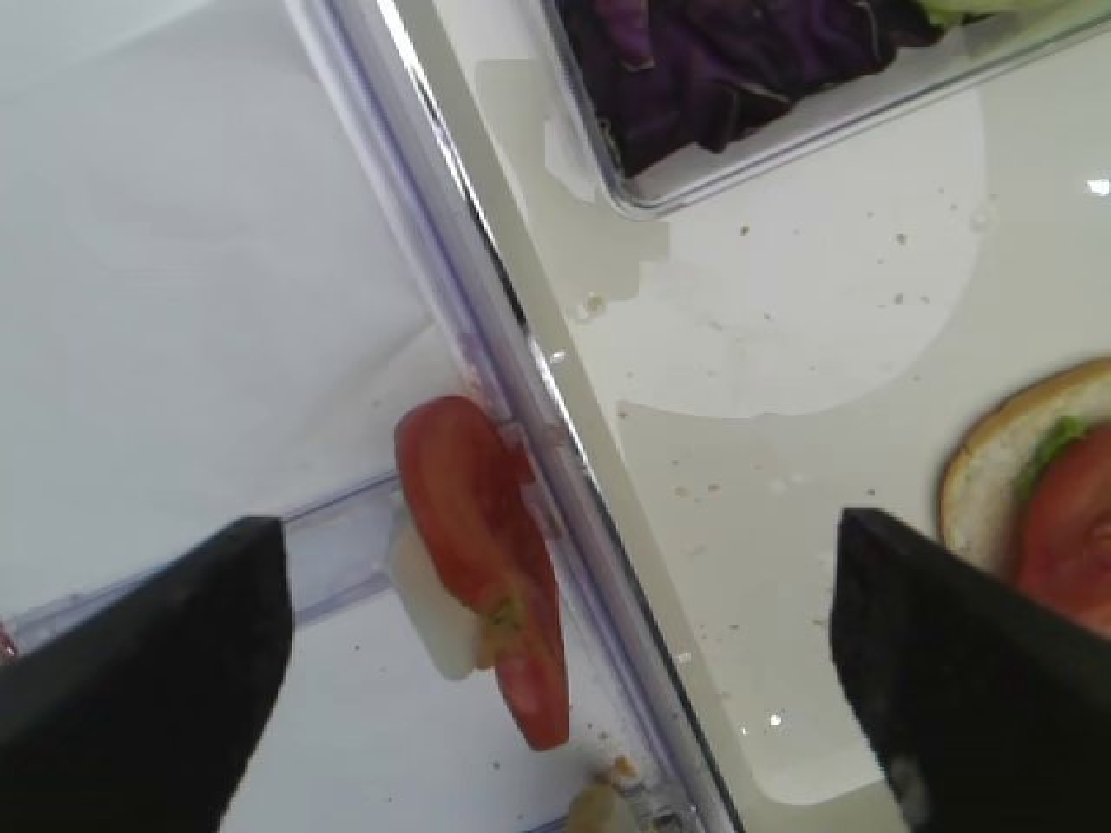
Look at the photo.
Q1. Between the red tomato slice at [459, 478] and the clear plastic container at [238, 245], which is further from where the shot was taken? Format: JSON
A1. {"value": "clear plastic container"}

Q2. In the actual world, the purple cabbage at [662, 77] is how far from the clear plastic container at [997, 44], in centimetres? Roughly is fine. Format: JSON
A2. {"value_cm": 9}

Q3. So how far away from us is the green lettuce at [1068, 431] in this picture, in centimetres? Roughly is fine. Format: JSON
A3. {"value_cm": 24}

